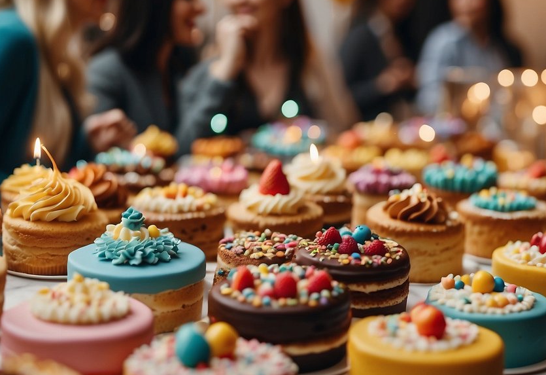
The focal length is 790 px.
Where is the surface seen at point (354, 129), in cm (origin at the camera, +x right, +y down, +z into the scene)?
(50, -36, 485)

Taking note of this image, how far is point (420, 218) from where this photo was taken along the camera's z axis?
8.10 ft

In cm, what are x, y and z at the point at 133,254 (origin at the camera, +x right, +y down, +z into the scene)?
(-34, 17, 198)

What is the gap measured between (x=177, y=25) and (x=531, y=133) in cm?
205

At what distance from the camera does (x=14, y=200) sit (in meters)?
2.49

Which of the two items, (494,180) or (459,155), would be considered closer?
(494,180)

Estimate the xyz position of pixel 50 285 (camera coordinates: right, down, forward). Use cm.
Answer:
(-63, 28, 228)

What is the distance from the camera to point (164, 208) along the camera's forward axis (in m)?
2.53

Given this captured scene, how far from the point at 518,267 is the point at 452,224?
0.35m

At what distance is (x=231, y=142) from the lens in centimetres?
396

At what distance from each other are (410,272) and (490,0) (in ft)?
16.1

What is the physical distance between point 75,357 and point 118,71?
9.61ft

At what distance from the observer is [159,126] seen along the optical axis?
178 inches

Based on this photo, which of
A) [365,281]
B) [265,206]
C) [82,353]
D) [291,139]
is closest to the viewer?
[82,353]

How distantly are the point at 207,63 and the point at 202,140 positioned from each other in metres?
0.72

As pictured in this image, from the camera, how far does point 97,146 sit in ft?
11.4

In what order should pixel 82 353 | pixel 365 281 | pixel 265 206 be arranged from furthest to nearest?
pixel 265 206 > pixel 365 281 > pixel 82 353

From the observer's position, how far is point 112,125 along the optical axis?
3452mm

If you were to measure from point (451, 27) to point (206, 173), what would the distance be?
15.0 ft

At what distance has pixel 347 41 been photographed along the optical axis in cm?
687

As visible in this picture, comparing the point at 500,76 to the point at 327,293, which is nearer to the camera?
the point at 327,293

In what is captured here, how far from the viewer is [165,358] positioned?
1534 mm
